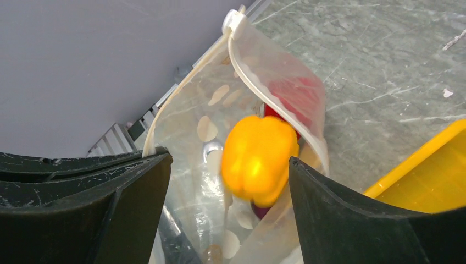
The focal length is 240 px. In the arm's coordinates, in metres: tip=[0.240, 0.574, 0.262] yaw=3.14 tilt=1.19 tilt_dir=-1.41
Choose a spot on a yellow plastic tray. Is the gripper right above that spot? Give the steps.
Yellow plastic tray: at (422, 187)
Spot straight below the gripper: (294, 185)
Offset right in the image ≈ 0.164 m
Offset up in the image ≈ -0.008 m
Image right, in the arm's axes = (cos(yaw), sin(yaw)) = (cos(3.14), sin(3.14)) = (-1.000, 0.002)
Image up, in the arm's axes = (-sin(yaw), cos(yaw)) = (-0.002, -1.000)
Move = offset right × image right + offset up × image up = 0.164 × (-1.000, 0.002) + (-0.008) × (-0.002, -1.000) = (-0.164, 0.008) m
Goal = tip + move = (0.240, 0.574) + (-0.164, 0.008) = (0.076, 0.582) m
Length of the move = √((-0.164)² + 0.008²) = 0.164 m
Lined up (within 0.02 m)? 0.164 ≥ 0.02, so no
